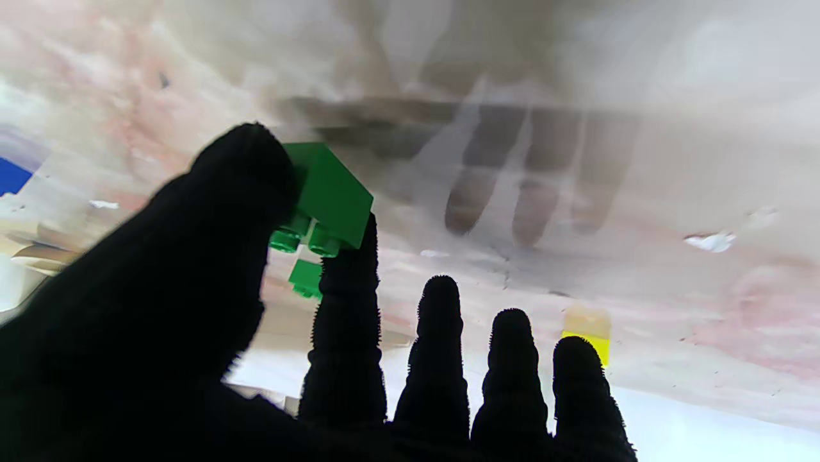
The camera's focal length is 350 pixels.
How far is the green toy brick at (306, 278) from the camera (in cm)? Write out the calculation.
Real span ≈ 2.7 cm
Edges: (303, 295), (309, 262)
Apparent span = sqrt((309 - 303)^2 + (295 - 262)^2) = 34 px
Depth = focal length * real span / apparent span = 350 * 2.7 / 34 = 27.8 cm
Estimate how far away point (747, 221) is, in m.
0.10
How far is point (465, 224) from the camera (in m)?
0.15
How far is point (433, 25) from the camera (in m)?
0.07
